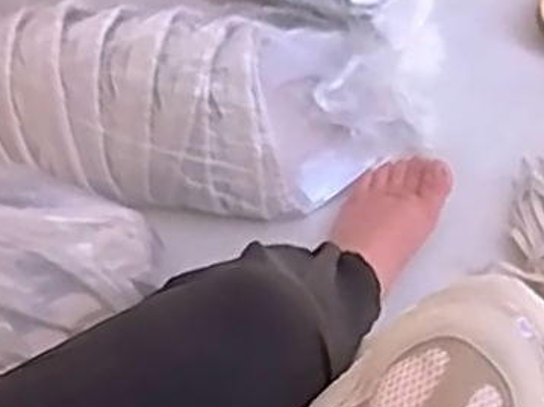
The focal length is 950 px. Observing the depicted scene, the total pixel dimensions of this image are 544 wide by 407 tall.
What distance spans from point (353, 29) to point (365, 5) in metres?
0.04

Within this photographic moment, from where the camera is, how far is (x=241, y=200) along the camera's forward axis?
83.5 cm

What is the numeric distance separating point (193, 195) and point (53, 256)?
0.570ft

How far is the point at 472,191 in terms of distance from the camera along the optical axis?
882 mm

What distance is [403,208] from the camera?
82.7 cm

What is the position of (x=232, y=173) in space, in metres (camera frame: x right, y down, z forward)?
(-0.033, -0.025, 0.815)

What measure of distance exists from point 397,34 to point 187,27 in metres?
0.21

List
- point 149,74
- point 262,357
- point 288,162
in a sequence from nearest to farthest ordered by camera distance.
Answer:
point 262,357 < point 149,74 < point 288,162

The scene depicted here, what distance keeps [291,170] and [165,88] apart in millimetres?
148

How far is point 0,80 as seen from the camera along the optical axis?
2.596ft

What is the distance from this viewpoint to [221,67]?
0.78m

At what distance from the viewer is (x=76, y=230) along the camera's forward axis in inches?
28.05

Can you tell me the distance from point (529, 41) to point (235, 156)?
1.200ft

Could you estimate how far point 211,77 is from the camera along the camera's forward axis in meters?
0.78

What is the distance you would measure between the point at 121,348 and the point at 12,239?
29.1 centimetres

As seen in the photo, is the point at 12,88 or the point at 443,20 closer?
the point at 12,88

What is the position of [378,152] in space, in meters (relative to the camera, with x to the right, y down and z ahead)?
(0.099, -0.048, 0.884)

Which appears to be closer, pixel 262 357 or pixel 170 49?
pixel 262 357

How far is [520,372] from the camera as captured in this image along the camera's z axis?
396 mm

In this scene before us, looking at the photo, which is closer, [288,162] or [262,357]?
[262,357]

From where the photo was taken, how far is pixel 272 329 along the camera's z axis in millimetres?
426

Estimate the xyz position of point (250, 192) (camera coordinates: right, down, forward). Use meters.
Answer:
(-0.018, -0.009, 0.830)

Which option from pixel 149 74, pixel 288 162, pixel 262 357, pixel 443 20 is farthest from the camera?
pixel 443 20
